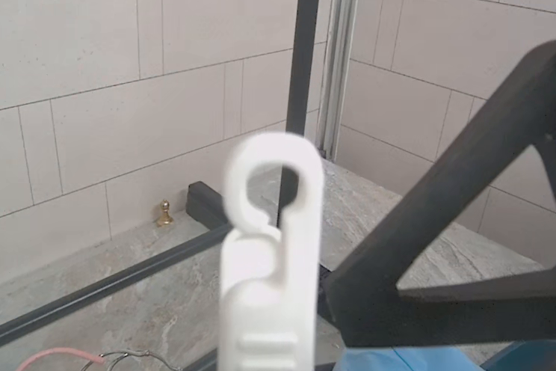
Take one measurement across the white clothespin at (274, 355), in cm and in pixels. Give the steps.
Real size ≈ 1.3 cm
Edge pixels: (218, 353), (313, 357)
Apparent size = sqrt((313 - 218)^2 + (357 - 353)^2) = 95 px
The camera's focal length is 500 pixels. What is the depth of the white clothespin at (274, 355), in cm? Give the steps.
Distance from the camera = focal length * real size / apparent size = 500 * 1.3 / 95 = 6.8 cm
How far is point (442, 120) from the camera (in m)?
0.804
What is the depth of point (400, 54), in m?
0.831
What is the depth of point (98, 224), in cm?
67.2
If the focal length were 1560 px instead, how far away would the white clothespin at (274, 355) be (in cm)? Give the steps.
Distance from the camera = focal length * real size / apparent size = 1560 * 1.3 / 95 = 21.3 cm
